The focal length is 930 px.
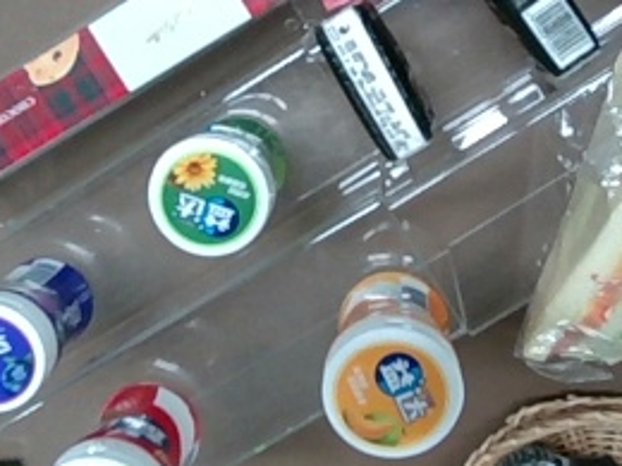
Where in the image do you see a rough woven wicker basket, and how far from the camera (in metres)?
[546, 462], 0.536 metres

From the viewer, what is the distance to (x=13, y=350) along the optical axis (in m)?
0.437

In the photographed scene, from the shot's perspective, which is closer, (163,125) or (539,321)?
(539,321)

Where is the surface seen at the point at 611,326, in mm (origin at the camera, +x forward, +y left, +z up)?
(386, -127, -39)

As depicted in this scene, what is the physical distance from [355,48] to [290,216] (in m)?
0.170

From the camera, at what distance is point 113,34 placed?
45.7 centimetres

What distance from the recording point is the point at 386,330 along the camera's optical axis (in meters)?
0.358

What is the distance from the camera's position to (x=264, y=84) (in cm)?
54.8

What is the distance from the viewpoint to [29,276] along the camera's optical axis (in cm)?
48.6

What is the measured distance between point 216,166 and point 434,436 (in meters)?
0.147

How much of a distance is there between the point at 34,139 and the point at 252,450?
0.641 feet

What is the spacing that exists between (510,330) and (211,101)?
237 millimetres

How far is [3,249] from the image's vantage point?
60.1 centimetres

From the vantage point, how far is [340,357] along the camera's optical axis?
1.190ft

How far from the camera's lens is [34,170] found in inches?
22.84

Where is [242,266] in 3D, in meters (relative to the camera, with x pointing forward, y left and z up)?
(0.570, 0.041, -0.019)

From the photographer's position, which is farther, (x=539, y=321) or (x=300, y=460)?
(x=300, y=460)

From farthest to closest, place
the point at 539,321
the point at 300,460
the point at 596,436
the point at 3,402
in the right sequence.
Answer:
the point at 300,460, the point at 596,436, the point at 3,402, the point at 539,321
